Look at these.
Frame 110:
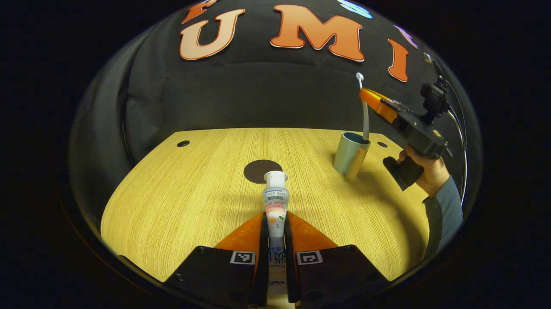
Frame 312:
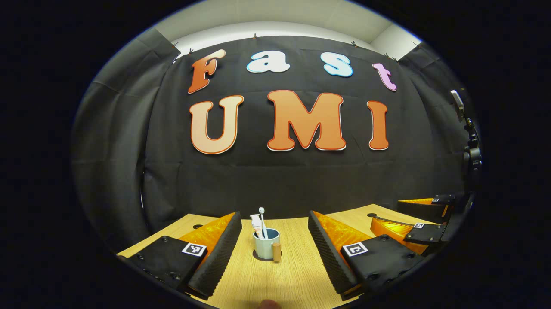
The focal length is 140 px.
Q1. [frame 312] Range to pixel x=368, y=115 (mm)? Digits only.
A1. 628

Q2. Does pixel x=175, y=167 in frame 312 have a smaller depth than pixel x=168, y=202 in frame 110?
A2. No

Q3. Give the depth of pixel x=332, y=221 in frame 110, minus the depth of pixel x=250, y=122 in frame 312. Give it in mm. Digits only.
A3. -424

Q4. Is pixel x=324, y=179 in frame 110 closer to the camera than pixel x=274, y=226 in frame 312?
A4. Yes

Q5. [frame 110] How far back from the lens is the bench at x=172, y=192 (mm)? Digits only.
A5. 257

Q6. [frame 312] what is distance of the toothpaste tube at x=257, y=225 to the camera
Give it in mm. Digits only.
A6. 376

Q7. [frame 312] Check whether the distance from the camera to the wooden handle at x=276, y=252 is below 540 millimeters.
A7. Yes

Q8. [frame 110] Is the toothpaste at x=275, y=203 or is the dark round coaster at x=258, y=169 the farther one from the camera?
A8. dark round coaster

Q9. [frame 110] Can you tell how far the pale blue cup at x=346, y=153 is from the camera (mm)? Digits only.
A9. 308

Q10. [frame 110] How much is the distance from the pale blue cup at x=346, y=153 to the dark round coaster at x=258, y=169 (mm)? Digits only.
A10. 231

